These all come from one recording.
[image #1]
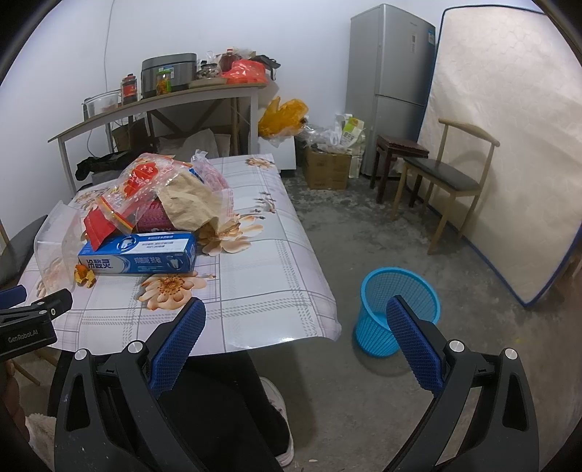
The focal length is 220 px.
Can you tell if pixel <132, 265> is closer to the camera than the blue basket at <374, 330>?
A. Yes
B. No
A
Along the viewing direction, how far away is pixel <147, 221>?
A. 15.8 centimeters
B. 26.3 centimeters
B
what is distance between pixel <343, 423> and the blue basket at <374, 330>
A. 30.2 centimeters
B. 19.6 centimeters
A
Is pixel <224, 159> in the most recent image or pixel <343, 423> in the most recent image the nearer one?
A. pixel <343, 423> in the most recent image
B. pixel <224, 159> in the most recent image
A
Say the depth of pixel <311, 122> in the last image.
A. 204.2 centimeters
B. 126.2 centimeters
A
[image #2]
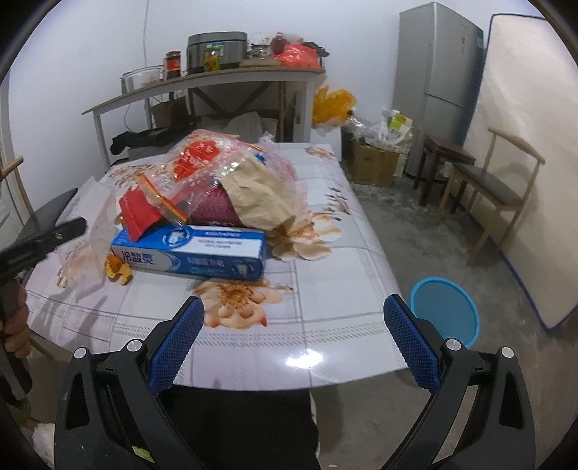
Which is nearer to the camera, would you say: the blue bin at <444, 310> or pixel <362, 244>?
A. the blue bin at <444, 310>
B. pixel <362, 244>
B
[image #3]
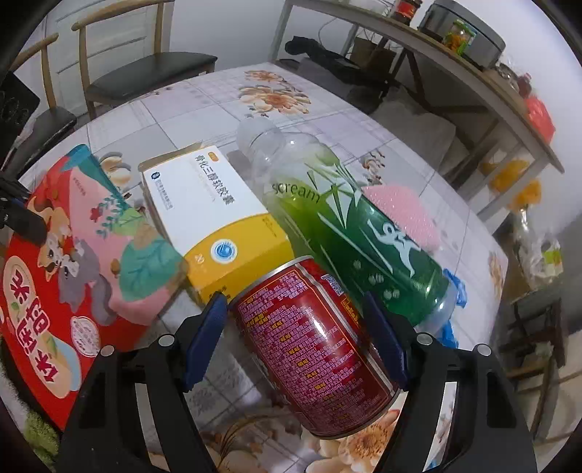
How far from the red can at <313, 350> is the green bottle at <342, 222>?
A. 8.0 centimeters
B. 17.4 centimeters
A
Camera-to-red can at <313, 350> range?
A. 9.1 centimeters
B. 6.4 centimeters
A
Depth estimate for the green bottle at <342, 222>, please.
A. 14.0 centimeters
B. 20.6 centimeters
A
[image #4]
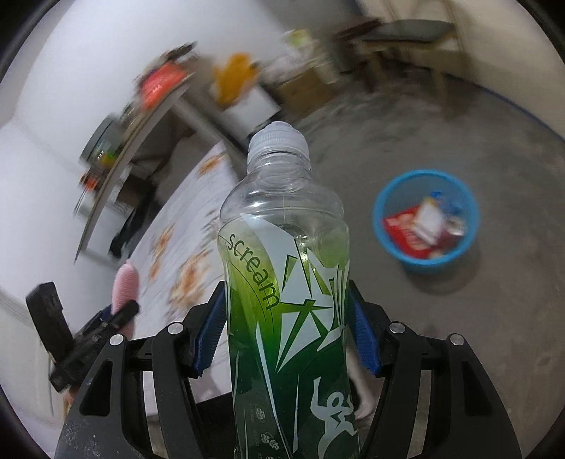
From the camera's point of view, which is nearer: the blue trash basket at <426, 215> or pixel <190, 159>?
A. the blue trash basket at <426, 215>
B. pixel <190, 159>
A
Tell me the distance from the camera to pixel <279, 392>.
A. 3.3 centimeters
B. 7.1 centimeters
B
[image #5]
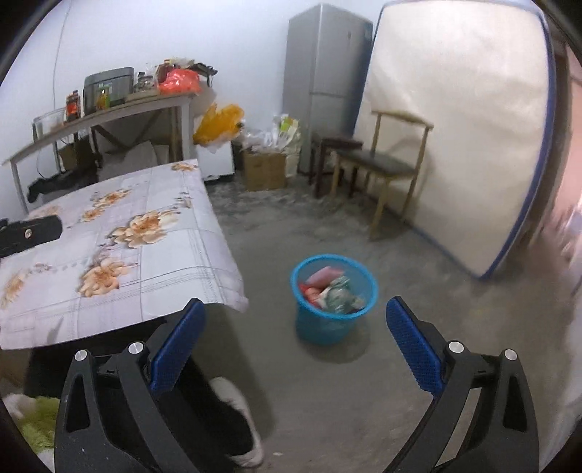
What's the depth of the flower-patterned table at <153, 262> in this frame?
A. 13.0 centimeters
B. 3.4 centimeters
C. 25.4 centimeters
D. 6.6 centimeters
C
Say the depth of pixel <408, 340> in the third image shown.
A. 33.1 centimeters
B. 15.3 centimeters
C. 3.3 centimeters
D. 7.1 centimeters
D
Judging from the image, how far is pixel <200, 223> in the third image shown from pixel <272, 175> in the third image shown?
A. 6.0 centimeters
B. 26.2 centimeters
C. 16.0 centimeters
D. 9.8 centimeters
A
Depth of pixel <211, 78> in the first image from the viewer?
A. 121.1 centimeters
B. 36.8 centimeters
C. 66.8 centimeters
C
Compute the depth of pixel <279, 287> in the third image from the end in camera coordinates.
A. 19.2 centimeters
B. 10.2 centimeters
B
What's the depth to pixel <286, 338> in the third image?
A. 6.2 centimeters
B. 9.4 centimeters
B
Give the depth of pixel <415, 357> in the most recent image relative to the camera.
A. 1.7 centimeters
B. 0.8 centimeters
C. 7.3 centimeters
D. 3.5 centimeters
C
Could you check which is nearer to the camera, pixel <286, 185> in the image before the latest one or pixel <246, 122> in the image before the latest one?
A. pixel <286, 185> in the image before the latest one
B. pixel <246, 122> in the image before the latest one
A
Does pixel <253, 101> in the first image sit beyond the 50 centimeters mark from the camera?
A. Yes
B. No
A
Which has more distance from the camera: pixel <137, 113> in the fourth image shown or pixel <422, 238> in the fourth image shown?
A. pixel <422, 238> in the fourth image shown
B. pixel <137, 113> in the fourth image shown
B
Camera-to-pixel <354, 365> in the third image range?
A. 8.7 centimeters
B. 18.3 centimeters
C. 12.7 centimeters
A
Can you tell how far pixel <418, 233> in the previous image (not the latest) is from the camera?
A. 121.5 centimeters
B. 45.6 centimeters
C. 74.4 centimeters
B
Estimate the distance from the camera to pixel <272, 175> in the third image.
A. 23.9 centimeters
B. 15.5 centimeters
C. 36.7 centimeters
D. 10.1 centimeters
B
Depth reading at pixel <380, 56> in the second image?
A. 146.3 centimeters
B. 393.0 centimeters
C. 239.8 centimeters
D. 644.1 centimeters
A
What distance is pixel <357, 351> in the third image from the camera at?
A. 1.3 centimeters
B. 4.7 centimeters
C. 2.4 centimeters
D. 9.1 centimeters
D
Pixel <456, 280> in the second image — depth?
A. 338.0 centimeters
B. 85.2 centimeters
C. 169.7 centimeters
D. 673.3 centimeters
B
